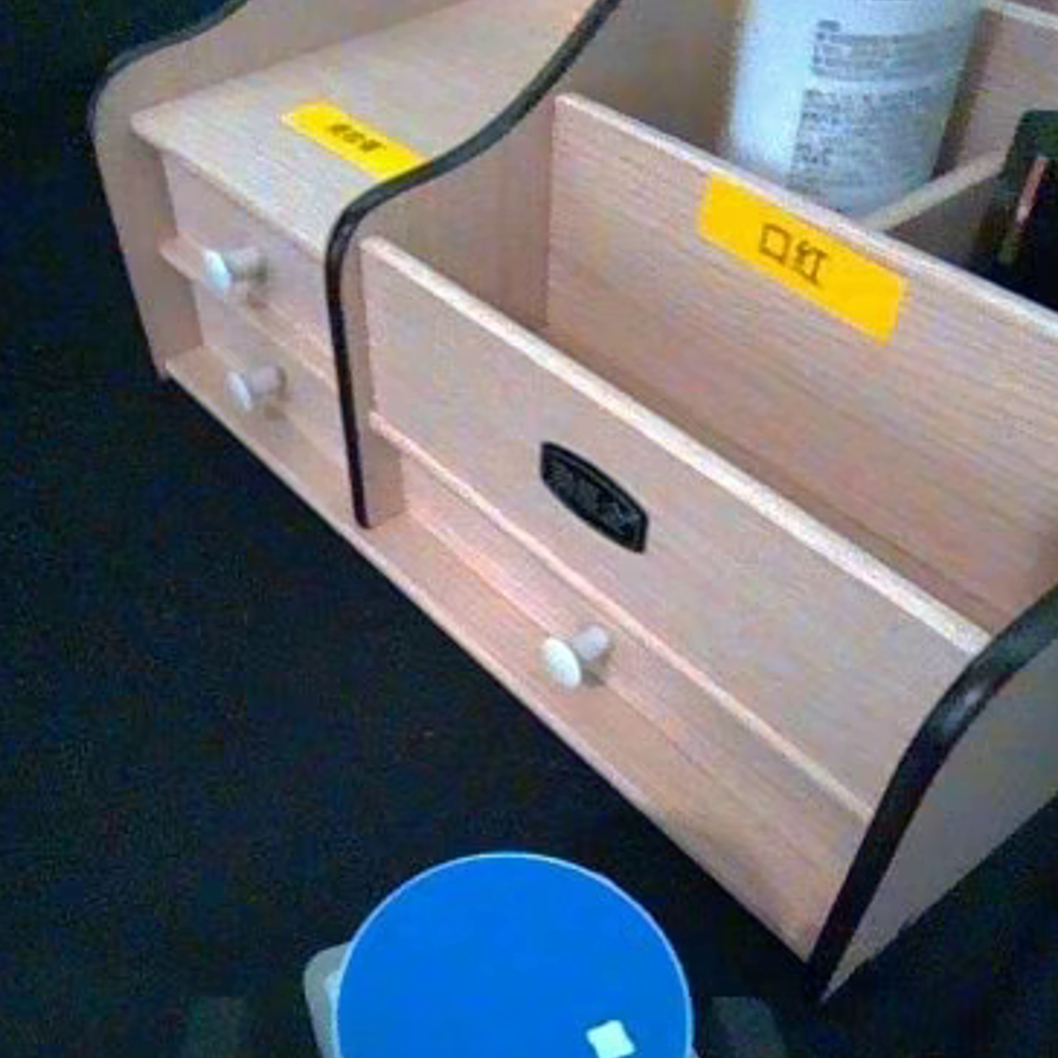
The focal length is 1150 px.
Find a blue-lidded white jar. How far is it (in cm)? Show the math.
Pixel: (518, 1021)
Edge pixels: (335, 1043), (690, 1043)
Apparent size = 690 − 335 = 355 px
Physical size ≈ 5.2 cm
Distance = focal length × physical size / apparent size = 1150 × 5.2 / 355 = 16.8 cm
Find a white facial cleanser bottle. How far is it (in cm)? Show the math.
Pixel: (844, 79)
Edge pixels: (736, 73), (956, 99)
Apparent size = √((956 − 736)² + (99 − 73)²) = 222 px
Physical size ≈ 4.3 cm
Distance = focal length × physical size / apparent size = 1150 × 4.3 / 222 = 22.3 cm
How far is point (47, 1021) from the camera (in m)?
0.234
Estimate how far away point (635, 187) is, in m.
0.253
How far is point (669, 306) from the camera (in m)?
0.263
